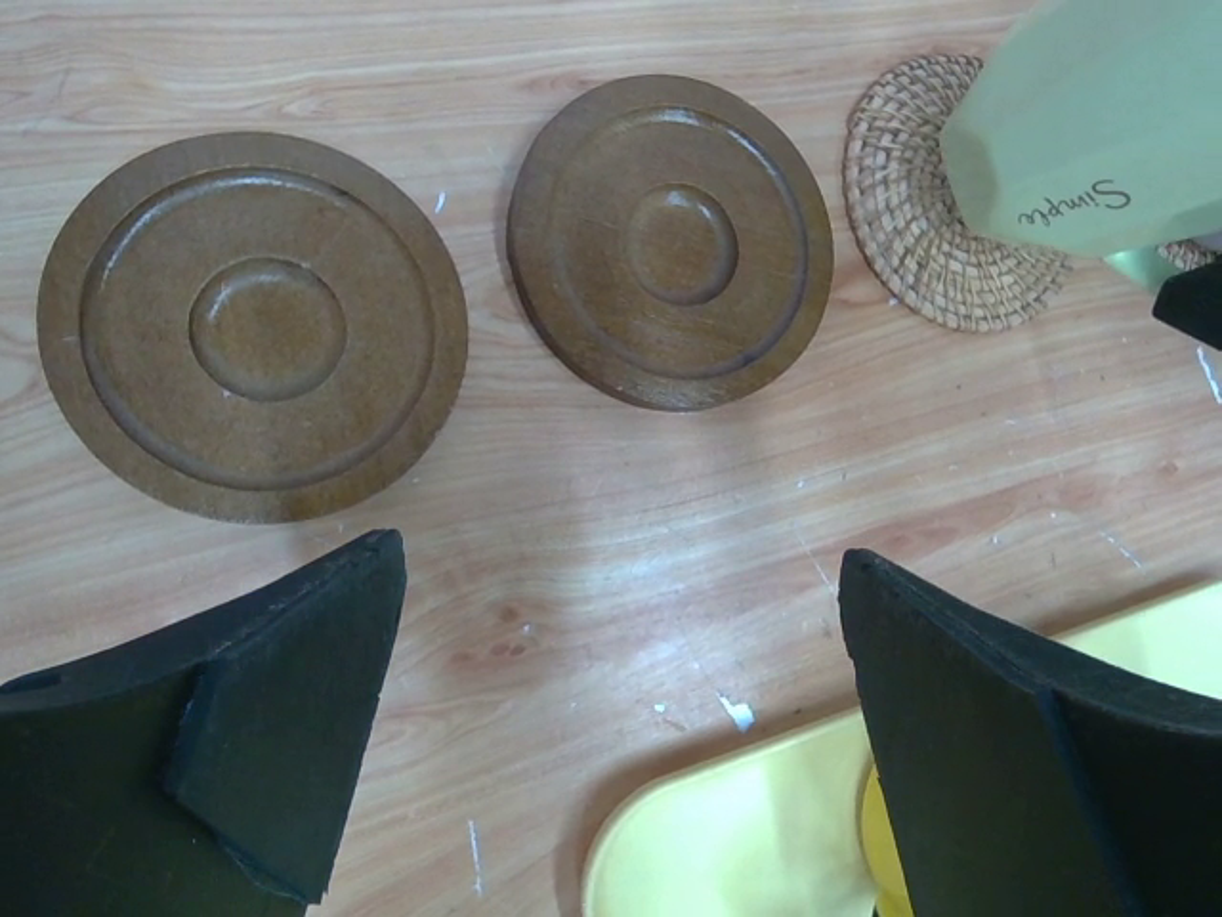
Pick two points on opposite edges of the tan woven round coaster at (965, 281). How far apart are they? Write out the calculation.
True size ≈ 10.3 cm
Edge pixels: (886, 74), (996, 328)
Size in pixels = √((996 − 886)² + (328 − 74)²) = 277 px
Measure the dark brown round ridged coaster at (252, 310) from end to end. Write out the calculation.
True size ≈ 10.8 cm
Edge pixels: (252, 134), (252, 520)
Size in pixels = 520 − 134 = 386 px
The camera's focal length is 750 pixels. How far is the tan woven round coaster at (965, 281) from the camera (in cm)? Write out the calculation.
Distance = focal length × true size / size in pixels = 750 × 10.3 / 277 = 27.9 cm
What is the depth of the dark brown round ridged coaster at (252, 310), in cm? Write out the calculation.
Distance = focal length × true size / size in pixels = 750 × 10.8 / 386 = 21.0 cm
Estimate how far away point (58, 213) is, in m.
0.201
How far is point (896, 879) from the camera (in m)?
0.242
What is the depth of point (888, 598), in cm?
12.1
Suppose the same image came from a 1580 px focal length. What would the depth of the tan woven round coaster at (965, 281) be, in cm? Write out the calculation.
Distance = focal length × true size / size in pixels = 1580 × 10.3 / 277 = 58.8 cm
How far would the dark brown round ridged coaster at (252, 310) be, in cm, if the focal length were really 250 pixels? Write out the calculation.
Distance = focal length × true size / size in pixels = 250 × 10.8 / 386 = 7.0 cm
